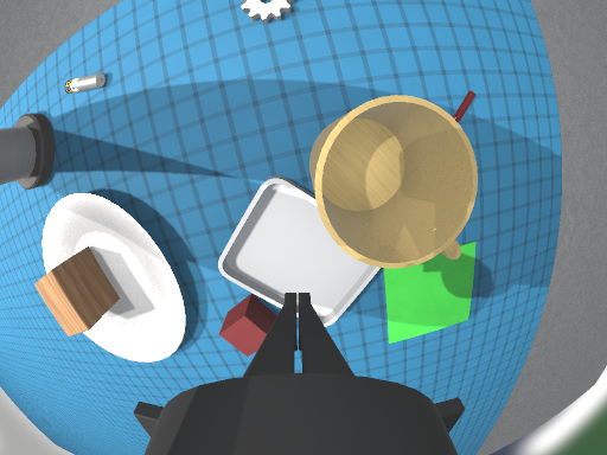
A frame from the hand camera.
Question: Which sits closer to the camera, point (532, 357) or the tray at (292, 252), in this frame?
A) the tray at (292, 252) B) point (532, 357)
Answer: A

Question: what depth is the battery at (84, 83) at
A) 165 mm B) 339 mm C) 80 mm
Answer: A

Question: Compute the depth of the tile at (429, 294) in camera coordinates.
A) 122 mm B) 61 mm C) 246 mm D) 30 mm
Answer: C

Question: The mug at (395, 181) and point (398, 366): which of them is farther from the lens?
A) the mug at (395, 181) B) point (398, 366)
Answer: B

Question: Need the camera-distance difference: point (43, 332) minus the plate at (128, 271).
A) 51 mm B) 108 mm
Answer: A

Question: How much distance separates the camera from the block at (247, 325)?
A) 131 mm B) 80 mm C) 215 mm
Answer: C

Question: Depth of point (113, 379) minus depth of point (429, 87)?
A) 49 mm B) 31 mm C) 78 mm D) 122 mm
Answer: D

